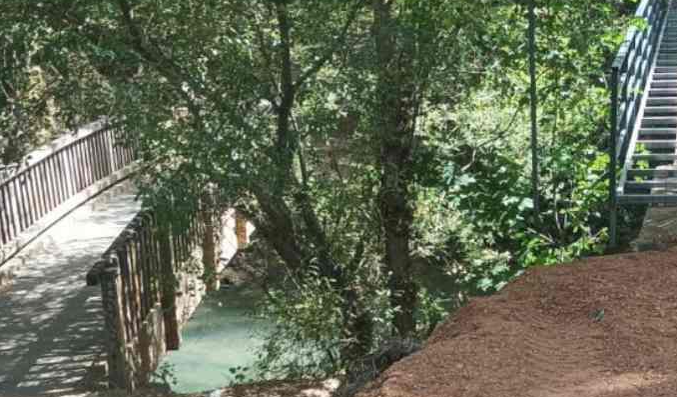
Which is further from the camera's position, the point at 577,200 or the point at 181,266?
the point at 181,266

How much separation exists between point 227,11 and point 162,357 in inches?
249

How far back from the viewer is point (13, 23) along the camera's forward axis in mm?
8596

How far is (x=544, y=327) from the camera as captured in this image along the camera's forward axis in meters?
5.81

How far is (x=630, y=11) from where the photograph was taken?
17.0m

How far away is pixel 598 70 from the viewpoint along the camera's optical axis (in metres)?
11.2

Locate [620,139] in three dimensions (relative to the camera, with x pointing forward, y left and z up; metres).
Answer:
(8.89, -2.31, 0.48)

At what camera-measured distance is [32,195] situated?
15.3 m

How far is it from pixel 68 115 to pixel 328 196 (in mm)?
4066

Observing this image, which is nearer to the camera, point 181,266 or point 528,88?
point 528,88

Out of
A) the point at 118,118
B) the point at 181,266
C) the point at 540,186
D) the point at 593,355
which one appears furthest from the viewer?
the point at 181,266

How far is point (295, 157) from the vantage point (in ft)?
30.4

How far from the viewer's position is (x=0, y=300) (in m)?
13.6

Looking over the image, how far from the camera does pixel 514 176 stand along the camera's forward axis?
35.5 ft

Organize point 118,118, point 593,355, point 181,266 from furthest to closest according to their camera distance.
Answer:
point 181,266
point 118,118
point 593,355

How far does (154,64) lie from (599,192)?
3861 millimetres

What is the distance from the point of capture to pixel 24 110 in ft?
54.5

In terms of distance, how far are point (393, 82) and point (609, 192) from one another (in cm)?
228

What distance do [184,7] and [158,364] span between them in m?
6.15

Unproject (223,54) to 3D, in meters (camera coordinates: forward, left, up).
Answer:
(8.71, 0.89, 1.12)

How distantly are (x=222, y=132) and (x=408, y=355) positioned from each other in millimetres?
2720

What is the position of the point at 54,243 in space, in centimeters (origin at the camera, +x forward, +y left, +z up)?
(1564, 390, -62)
